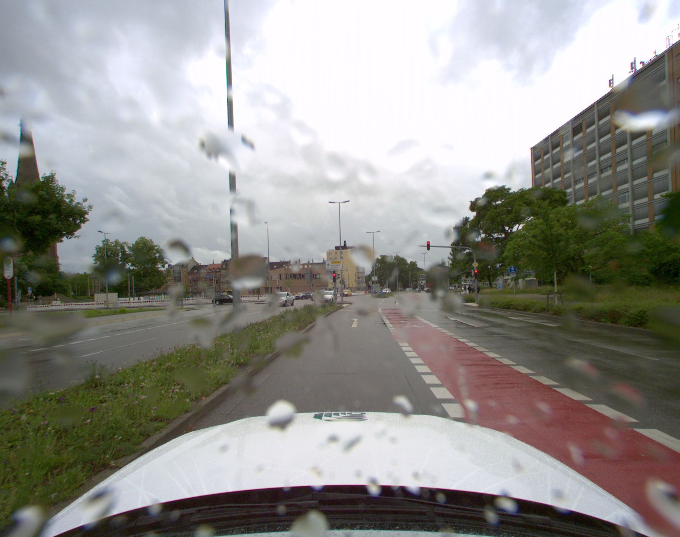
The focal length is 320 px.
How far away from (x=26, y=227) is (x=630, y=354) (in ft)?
97.9

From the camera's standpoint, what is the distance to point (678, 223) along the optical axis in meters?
14.6

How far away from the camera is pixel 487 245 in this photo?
58.9 metres

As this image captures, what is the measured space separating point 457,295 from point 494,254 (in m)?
25.5

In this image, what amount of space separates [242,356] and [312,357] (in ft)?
5.33

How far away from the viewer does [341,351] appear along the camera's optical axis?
307 inches

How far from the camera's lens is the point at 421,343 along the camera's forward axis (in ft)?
29.0

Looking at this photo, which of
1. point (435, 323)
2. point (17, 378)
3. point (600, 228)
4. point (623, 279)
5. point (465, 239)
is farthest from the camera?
point (465, 239)

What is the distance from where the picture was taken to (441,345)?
8.64 meters

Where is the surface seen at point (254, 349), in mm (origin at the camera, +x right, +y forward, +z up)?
(-2014, 7339, -1886)

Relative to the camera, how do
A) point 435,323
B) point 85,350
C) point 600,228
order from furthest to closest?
1. point 600,228
2. point 435,323
3. point 85,350

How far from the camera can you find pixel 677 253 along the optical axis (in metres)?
21.0

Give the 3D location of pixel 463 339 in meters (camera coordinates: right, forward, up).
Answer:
(3.65, 9.44, -2.11)

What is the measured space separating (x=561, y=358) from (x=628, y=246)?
23.4 m

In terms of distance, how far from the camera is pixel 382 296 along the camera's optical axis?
66546 millimetres

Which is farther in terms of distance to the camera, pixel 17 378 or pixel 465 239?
pixel 465 239

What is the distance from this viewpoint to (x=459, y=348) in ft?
26.7

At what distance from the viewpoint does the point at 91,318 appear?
67.8 feet

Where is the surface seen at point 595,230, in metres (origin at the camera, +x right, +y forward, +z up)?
(19.76, 25.31, 2.83)

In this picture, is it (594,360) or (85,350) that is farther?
(85,350)

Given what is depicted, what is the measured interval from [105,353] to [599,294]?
28.8 metres

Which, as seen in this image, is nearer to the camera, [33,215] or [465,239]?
[33,215]

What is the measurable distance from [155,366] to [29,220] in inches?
868
